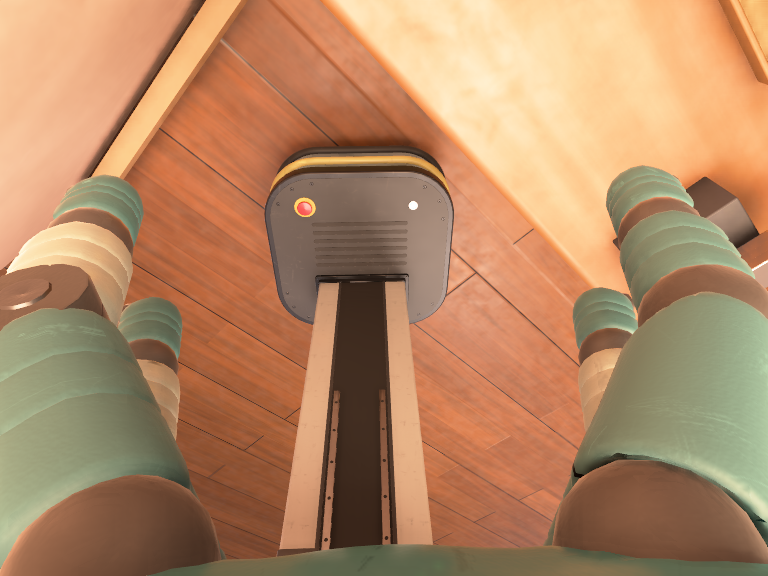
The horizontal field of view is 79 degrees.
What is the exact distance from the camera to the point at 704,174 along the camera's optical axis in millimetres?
443

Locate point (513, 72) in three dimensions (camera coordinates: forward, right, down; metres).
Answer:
(0.386, 0.108, -0.180)

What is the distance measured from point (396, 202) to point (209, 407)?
122.6cm

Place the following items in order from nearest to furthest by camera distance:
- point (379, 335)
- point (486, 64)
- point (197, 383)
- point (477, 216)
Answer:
point (486, 64) < point (379, 335) < point (477, 216) < point (197, 383)

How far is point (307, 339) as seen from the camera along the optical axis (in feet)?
5.246

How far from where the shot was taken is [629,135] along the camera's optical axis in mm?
419

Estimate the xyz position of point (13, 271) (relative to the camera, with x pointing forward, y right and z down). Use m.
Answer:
(0.077, -0.061, -0.003)

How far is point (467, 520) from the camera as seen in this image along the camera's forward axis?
2.348 m

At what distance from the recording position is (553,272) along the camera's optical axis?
145.8cm

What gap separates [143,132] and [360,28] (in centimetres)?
91.7

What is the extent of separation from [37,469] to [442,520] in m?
2.594

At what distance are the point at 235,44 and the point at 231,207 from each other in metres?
0.419

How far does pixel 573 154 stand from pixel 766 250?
180 millimetres

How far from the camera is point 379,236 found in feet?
3.562

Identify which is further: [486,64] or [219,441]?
[219,441]

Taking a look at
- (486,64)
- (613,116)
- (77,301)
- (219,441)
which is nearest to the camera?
(77,301)

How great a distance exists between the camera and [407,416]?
80.6 centimetres

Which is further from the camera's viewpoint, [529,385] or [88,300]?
[529,385]

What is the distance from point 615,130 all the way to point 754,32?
0.379 feet

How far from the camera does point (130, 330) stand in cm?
12.1

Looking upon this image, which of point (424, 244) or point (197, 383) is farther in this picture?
point (197, 383)

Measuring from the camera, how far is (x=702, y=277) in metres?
0.072

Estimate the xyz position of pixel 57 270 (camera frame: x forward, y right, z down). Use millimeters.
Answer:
(75, -53, -3)
